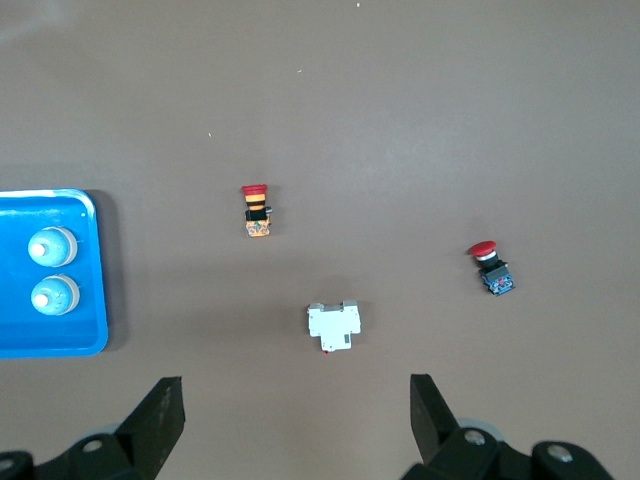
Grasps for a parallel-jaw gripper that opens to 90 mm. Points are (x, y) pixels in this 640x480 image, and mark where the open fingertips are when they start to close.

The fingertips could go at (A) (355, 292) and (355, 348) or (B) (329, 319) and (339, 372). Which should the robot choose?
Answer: A

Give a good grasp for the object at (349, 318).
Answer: [[306, 325], [363, 320]]

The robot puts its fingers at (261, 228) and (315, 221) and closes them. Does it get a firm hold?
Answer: No

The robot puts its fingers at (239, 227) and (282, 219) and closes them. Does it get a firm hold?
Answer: Yes

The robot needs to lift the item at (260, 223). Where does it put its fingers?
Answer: [[241, 212], [279, 208]]

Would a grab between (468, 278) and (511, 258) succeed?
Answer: Yes

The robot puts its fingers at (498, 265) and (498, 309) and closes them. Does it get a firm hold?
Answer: No

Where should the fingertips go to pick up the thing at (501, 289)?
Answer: [[471, 274], [507, 259]]

